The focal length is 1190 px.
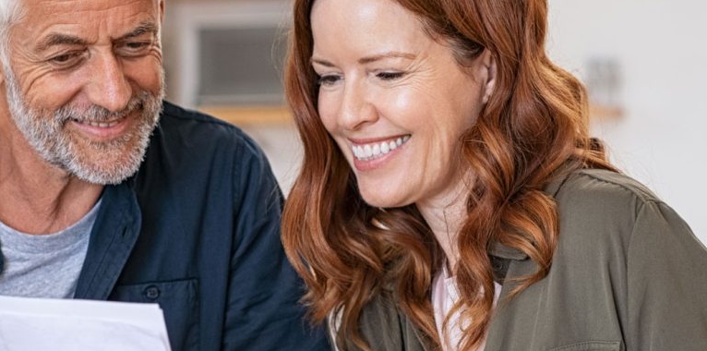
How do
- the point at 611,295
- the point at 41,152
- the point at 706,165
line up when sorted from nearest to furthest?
the point at 611,295
the point at 41,152
the point at 706,165

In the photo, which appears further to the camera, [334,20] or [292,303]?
[292,303]

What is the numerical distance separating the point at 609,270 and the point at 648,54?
9.25 ft

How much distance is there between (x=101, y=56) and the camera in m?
1.62

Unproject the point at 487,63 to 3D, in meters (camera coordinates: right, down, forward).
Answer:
(0.17, -0.15, 1.56)

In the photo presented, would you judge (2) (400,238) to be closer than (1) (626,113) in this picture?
Yes

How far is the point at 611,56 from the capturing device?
4.12 m

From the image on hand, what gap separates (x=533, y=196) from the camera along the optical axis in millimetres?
1518

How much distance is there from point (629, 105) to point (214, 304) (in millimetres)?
2652

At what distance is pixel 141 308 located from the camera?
1208 millimetres

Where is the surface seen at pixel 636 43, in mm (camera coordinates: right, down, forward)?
(966, -450, 4108)

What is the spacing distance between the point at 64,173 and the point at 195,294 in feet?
0.87

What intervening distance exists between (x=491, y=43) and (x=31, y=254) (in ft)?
2.40

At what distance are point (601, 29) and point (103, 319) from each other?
3174 mm

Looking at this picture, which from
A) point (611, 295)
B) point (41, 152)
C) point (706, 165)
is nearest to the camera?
point (611, 295)

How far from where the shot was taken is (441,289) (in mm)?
1709

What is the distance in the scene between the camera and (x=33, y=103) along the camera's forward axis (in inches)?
65.1

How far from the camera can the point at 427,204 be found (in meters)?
1.63

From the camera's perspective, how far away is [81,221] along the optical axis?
177 centimetres

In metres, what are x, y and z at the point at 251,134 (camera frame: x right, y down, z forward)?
(-0.38, -0.15, 4.42)

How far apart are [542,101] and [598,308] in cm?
29

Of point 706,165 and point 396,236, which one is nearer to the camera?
point 396,236

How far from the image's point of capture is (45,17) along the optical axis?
162 centimetres
